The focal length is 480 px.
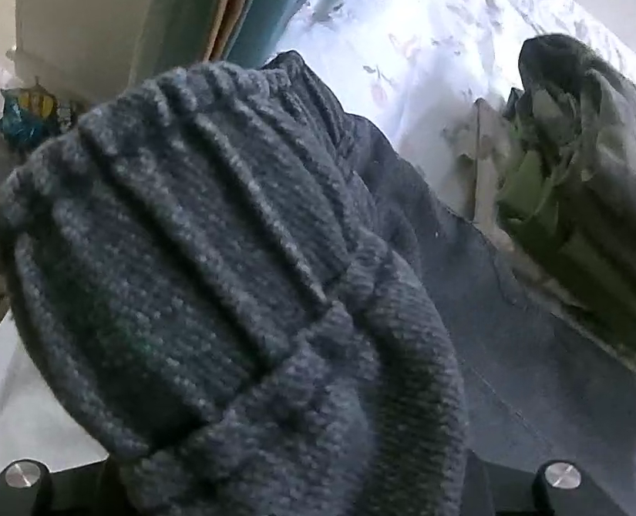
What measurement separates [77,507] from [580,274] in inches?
12.10

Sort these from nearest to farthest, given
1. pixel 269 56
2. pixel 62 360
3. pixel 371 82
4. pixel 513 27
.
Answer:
1. pixel 62 360
2. pixel 269 56
3. pixel 371 82
4. pixel 513 27

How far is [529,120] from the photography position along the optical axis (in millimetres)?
330

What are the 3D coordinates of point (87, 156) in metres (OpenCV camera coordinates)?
(-0.035, -0.015, 0.065)

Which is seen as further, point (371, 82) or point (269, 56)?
point (371, 82)

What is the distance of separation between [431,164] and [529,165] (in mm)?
73

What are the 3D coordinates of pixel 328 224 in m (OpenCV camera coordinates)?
(0.002, -0.005, 0.073)

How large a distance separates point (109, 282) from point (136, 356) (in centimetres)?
1.1

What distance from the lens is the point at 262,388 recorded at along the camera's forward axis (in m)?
0.063

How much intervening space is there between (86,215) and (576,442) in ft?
1.032

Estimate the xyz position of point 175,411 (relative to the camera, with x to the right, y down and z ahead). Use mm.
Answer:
(-19, 21, 61)

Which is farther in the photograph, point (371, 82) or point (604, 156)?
point (371, 82)

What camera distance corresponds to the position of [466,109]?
379 mm

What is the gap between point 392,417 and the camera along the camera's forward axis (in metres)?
0.068

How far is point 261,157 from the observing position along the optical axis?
0.236ft

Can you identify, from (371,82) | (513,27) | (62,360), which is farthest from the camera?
(513,27)

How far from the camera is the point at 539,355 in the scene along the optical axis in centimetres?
27.6

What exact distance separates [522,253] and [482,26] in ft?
1.235

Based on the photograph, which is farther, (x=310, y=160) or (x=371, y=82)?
(x=371, y=82)

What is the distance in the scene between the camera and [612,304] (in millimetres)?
288

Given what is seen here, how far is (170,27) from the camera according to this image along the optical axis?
0.790 feet

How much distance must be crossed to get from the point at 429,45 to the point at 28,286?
431 millimetres

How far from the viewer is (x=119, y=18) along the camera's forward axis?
0.466 meters
